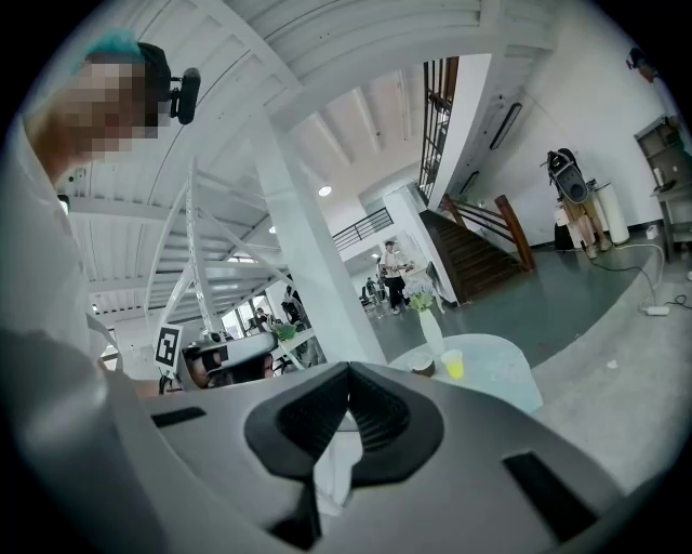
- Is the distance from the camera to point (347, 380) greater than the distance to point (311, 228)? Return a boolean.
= False
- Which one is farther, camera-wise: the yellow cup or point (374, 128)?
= point (374, 128)
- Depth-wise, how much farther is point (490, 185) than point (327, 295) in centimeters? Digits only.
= 197.9
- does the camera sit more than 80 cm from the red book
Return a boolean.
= Red book not found
